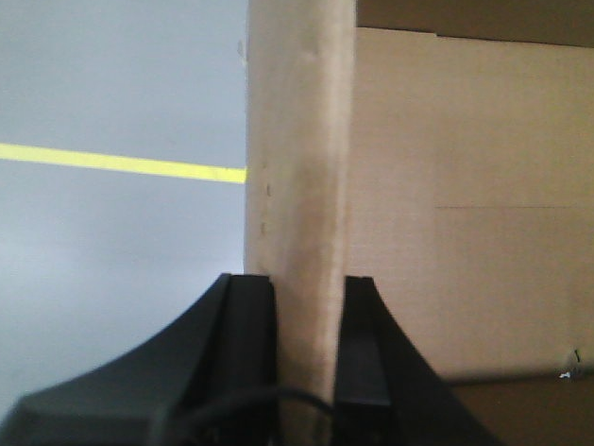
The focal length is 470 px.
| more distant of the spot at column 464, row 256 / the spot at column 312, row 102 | the spot at column 464, row 256 |
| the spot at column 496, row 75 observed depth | 35.5 centimetres |
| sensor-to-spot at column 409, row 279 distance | 33.1 centimetres |
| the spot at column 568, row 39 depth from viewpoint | 36.2 centimetres |
